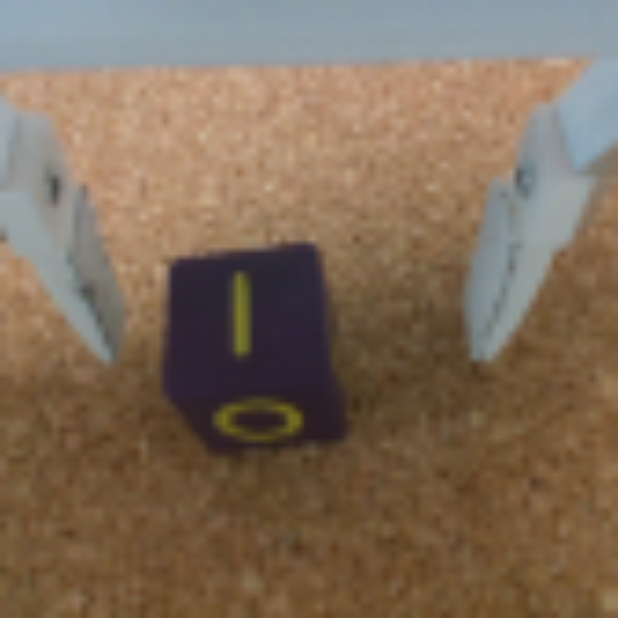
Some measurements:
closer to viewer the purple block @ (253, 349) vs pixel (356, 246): purple block @ (253, 349)
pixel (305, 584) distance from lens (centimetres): 17.2
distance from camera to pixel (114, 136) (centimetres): 24.7
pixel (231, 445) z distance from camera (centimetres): 18.0
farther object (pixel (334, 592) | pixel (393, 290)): pixel (393, 290)
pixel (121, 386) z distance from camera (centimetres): 20.2
